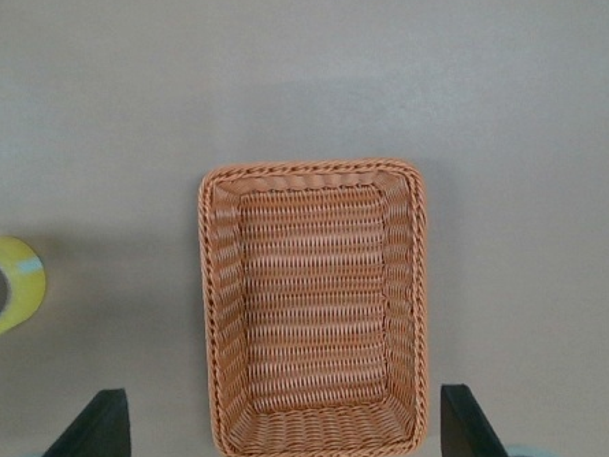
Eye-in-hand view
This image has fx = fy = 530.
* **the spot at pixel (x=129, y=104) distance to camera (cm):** 61.6
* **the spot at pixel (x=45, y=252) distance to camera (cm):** 64.3
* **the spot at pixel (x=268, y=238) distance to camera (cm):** 63.0
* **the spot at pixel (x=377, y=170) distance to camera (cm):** 57.0
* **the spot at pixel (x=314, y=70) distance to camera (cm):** 60.7
